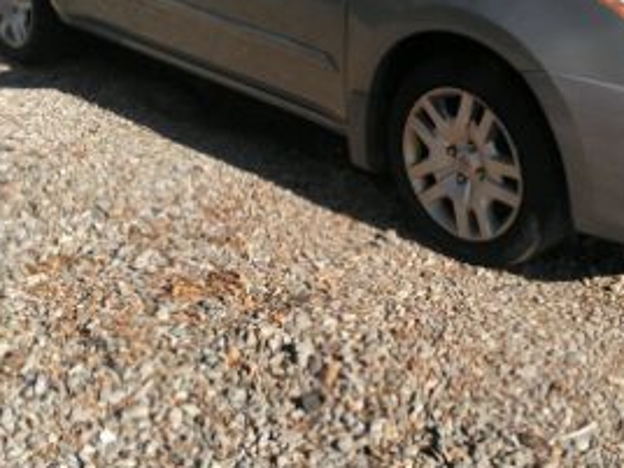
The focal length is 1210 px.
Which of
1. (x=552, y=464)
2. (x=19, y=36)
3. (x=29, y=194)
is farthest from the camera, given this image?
(x=19, y=36)

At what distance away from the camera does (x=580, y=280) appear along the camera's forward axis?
3.69 meters

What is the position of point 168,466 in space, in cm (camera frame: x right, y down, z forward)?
(-33, 54, 298)

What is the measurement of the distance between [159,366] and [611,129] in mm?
1376

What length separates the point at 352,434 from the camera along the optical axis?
10.0ft

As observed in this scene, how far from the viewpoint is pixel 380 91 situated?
3869mm

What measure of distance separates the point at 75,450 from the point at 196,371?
1.34 feet

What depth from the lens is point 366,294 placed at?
3669 mm

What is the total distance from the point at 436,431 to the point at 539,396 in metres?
0.31

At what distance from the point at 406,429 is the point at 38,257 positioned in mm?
1519

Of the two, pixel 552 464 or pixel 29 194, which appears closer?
pixel 552 464

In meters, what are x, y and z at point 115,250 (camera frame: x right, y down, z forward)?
(-0.63, 0.05, 4.03)

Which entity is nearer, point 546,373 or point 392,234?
point 546,373

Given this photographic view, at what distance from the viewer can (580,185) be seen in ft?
11.0

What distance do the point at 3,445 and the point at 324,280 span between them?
3.58 ft

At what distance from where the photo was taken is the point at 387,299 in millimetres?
3633

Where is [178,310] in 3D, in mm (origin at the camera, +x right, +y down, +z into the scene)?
(-386, 220, 3634)

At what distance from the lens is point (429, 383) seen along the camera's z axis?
3229 mm

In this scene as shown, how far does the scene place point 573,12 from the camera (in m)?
3.24

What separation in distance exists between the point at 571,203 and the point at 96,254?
155 cm

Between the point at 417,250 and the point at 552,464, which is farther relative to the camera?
the point at 417,250

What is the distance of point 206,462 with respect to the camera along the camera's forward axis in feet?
9.80

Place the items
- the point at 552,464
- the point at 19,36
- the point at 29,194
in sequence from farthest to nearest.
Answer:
the point at 19,36 → the point at 29,194 → the point at 552,464
